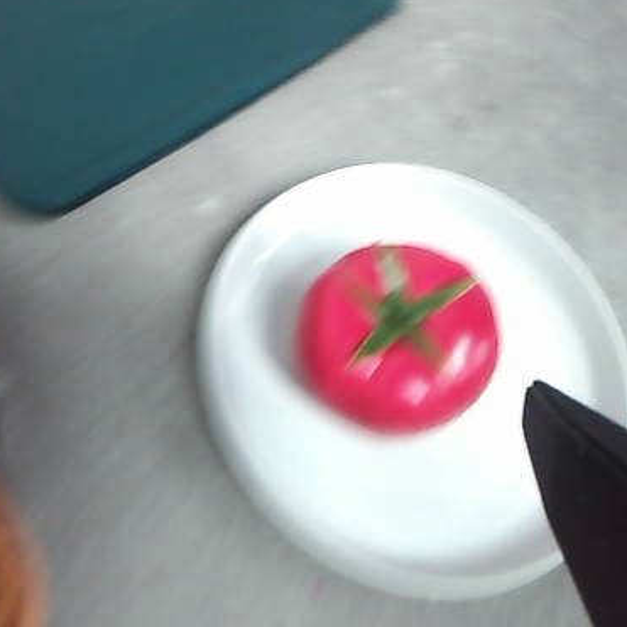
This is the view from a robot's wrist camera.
distance from camera to the tomato (centimeters) ... 29
fingertip-to-plate @ (431, 516) displacement (centimeters) ... right: 7, then down: 15, then forward: 15
left or right from the fingertips to the tomato ... right
